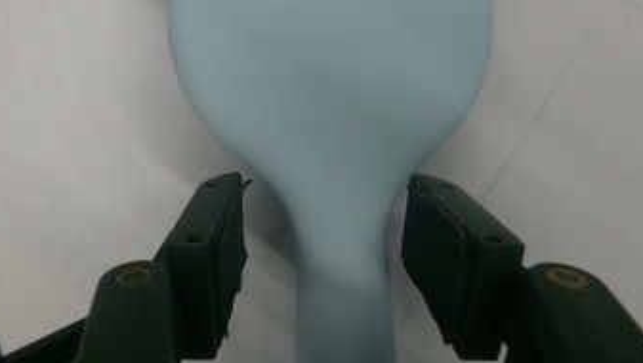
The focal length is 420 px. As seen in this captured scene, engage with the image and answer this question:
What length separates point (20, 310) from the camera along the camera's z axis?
11.2 centimetres

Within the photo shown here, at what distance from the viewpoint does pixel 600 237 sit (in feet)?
0.400

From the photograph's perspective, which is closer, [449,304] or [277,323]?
[449,304]

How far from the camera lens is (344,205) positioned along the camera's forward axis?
0.086 m

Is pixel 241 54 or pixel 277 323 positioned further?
pixel 277 323

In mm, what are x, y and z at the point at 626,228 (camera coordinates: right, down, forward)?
(86, 13, 122)

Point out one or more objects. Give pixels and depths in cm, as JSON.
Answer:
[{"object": "light blue hairbrush", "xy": [336, 111], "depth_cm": 8.3}]

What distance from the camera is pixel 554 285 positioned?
0.067 meters

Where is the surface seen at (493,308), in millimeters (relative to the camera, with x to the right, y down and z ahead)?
(30, 22, 73)

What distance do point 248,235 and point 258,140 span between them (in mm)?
42

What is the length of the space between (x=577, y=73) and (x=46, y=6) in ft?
0.523

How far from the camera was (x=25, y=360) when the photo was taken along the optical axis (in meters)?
0.057

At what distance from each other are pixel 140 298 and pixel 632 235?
13.0 centimetres

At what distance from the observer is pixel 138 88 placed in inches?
4.74

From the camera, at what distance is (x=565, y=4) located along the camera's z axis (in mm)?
129

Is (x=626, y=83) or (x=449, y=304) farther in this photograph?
(x=626, y=83)

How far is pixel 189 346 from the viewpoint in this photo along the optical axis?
71mm
